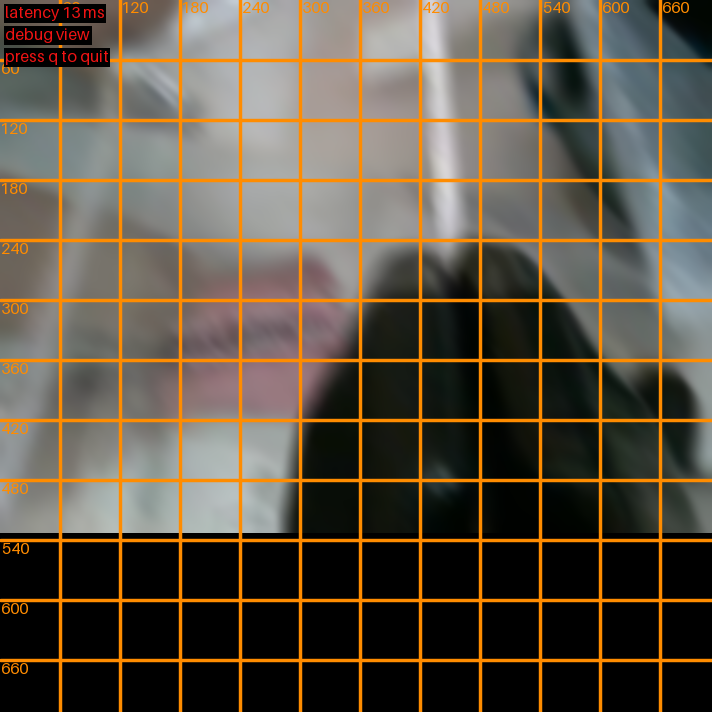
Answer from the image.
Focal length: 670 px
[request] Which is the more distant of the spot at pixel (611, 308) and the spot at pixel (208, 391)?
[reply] The spot at pixel (611, 308)
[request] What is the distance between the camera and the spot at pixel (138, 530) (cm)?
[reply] Around 13.9 cm
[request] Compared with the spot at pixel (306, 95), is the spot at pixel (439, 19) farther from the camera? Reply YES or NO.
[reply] NO
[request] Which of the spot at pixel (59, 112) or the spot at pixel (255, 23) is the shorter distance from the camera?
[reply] The spot at pixel (255, 23)
